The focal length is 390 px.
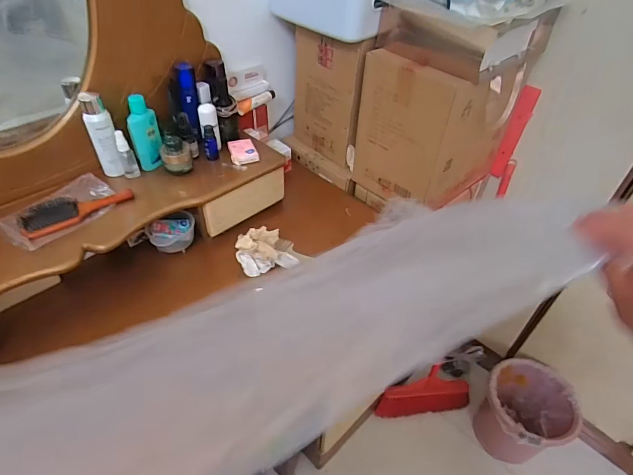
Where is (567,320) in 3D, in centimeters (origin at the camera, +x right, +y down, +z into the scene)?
(85.7, 28.2, 134.0)

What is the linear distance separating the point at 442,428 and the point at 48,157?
143.3cm

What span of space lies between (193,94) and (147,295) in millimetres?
445

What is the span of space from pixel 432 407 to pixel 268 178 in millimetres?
1059

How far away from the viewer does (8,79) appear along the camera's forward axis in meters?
1.433

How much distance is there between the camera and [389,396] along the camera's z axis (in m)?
1.386

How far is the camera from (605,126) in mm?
902

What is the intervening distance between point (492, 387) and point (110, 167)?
3.968 feet

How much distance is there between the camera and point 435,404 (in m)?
1.428

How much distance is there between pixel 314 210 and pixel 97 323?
1.889 feet

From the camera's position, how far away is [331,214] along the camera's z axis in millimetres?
1054

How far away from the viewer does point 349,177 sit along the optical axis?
3.428 feet

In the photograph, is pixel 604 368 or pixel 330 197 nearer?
pixel 330 197

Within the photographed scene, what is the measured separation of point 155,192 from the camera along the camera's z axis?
0.858 meters

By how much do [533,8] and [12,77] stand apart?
1684 mm

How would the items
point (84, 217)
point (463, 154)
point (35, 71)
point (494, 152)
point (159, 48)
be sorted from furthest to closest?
point (35, 71), point (494, 152), point (463, 154), point (159, 48), point (84, 217)

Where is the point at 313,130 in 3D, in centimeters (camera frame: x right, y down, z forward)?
(-0.9, -29.8, 108.9)

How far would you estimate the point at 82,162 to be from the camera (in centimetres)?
79.6

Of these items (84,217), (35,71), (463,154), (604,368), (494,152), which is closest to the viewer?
(84,217)

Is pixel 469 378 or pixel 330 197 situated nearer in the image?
pixel 330 197

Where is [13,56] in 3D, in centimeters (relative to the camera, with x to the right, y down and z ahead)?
(-109.0, -65.1, 141.2)

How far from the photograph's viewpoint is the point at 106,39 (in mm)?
719

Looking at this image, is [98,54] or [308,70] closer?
[98,54]
